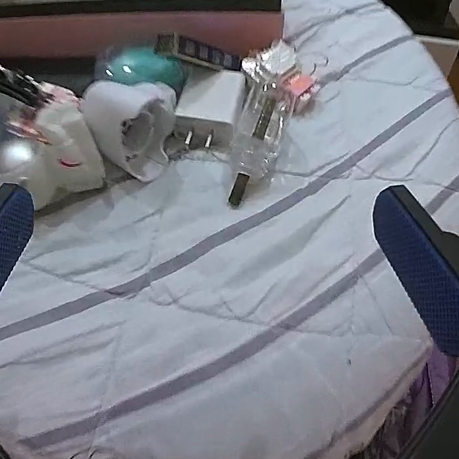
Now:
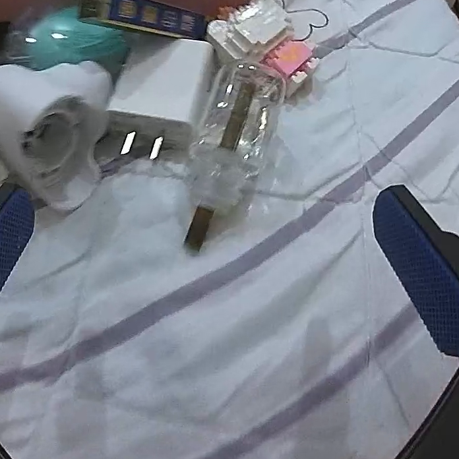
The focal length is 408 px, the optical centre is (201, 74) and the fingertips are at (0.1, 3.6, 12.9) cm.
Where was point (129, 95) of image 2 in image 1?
[188, 106]
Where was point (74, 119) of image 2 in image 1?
[152, 120]
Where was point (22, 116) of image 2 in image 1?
[125, 111]
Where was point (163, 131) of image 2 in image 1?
[212, 131]
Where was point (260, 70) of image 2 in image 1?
[279, 88]
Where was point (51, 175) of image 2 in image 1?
[133, 158]
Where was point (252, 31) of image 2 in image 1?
[272, 66]
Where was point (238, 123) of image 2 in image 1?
[264, 124]
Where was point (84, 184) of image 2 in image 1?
[157, 165]
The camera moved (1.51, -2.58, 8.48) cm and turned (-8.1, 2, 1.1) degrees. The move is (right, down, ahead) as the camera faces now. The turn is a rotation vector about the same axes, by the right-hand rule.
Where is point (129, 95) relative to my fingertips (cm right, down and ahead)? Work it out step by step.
In image 1: (188, 106)
Lens distortion: small
With the camera's turn undone = (188, 106) rotated by (8.1, -2, -1.1) degrees = (174, 49)
Parallax in y = 49 - 95 = -46 px
Pixels from centre = 49 - 74 = -25 px
Depth = (focal length * move down - pixels from centre * move ahead) / parallax = (408 * (-2.58) - (-25) * 8.48) / (-46) = (-1052.64 - (-212)) / (-46) = -840.64 / (-46) = 18.3 cm
Right of the camera = (x - centre x) * depth / focal length = (129 - 201) * 18.3 / 408 = -3.2 cm
Down from the camera = (y - centre y) * depth / focal length = (95 - 74) * 18.3 / 408 = 0.9 cm
Offset = (right, down, depth) - fingertips = (-3.2, 0.9, 18.3) - (0.1, 3.6, 12.9) = (-3.3, -2.7, 5.4) cm
Would closing now pinch that exact spot? no
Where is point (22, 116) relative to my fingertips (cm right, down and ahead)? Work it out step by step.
In image 1: (125, 111)
Lens distortion: too large to triangulate
Depth by eye ~ 14.1 cm
Right of the camera ~ -6.6 cm
Down from the camera ~ 1.6 cm
Offset = (right, down, depth) - fingertips = (-6.6, 1.6, 14.1) - (0.1, 3.6, 12.9) = (-6.7, -2.0, 1.2) cm
Would closing now pinch that exact spot? no
